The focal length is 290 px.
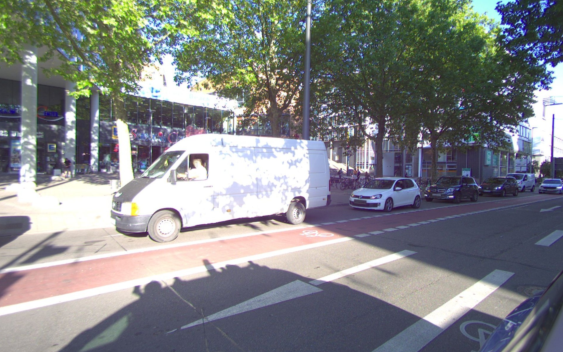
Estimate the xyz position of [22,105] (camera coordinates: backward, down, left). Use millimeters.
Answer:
(-19387, -4519, 17322)

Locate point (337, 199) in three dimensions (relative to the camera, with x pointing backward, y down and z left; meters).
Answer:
(-15.52, 1.21, -2.96)

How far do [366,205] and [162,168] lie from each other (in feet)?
28.1

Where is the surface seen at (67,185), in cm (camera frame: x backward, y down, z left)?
(-1972, 64, 1452)

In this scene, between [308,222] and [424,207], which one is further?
[424,207]

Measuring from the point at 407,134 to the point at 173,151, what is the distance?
37.6 m

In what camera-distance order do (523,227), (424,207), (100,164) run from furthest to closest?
1. (100,164)
2. (424,207)
3. (523,227)

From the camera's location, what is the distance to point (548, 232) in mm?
7967

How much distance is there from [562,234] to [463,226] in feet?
7.00

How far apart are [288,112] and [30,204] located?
13.3 metres

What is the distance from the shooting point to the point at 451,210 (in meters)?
12.6

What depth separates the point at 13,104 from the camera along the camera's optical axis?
30.4 meters

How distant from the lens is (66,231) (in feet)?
23.2

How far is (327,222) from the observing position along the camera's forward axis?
929 cm

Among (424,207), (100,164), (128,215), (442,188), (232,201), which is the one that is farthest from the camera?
(100,164)

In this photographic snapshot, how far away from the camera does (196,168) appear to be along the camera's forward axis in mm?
7421

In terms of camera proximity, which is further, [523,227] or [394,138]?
[394,138]

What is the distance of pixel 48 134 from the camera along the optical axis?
92.5 ft

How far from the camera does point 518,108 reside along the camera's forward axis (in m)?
27.1

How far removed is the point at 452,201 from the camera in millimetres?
17575

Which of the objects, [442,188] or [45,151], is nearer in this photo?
[442,188]

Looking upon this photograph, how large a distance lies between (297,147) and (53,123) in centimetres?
3501

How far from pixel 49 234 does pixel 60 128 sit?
1090 inches
